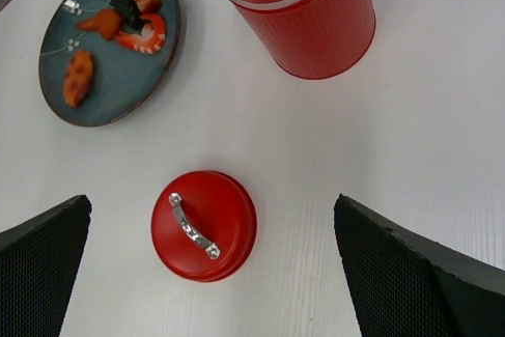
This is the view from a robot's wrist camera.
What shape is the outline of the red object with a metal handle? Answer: Round, like a circle
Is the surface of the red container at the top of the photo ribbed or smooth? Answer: Ribbed
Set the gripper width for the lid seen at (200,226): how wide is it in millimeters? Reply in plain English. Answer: My estimate is 107 millimeters.
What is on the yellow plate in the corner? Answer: The plate is dark blue-grey, with food-like pieces on it.
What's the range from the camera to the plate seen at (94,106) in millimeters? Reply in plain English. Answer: Its depth is about 486 millimeters.
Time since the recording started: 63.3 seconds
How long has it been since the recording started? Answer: It has been 63.3 seconds since the recording started.
